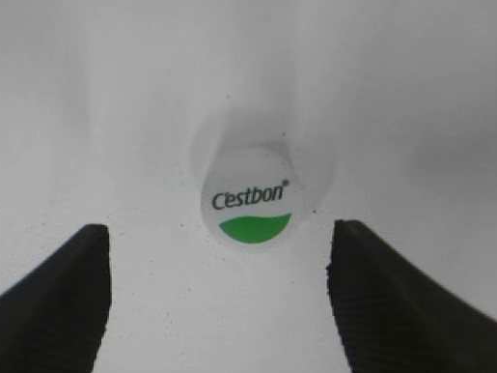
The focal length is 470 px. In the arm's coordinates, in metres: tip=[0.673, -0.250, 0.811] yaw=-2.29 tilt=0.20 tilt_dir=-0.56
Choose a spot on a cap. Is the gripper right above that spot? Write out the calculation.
Cap: at (250, 192)
Where the gripper would land: (223, 243)
Gap right in the image ~ 0.007 m
Gap up in the image ~ 0.015 m
Image right, in the arm's axes = (cos(yaw), sin(yaw)) = (cos(-2.29), sin(-2.29)) = (-0.659, -0.752)
Image up, in the arm's axes = (-sin(yaw), cos(yaw)) = (0.752, -0.659)
Move = gap right * image right + gap up * image up = 0.007 * (-0.659, -0.752) + 0.015 * (0.752, -0.659) = (0.007, -0.015) m
New position = tip + move = (0.673, -0.250) + (0.007, -0.015) = (0.680, -0.265) m
Distance to move = sqrt(0.007**2 + (-0.015)**2) = 0.017 m
Lined up (within 0.02 m)? 0.017 < 0.02, so yes
